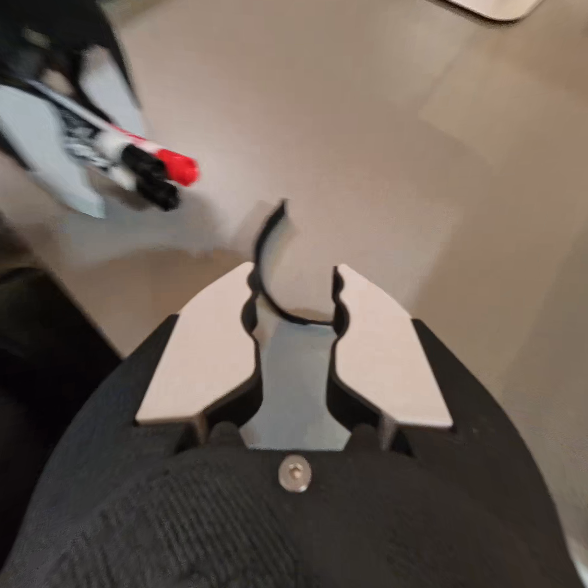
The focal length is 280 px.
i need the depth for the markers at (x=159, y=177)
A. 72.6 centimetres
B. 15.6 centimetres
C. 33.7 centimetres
B. 15.6 centimetres
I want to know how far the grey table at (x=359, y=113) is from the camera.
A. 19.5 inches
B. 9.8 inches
B. 9.8 inches
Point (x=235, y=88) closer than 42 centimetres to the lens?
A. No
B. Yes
B. Yes
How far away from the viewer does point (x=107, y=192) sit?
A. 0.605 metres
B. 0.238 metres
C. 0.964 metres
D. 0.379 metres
B. 0.238 metres
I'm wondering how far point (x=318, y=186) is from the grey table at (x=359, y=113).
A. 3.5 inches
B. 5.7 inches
A. 3.5 inches
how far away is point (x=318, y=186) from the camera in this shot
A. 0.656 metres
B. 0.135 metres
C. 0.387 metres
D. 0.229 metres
D. 0.229 metres
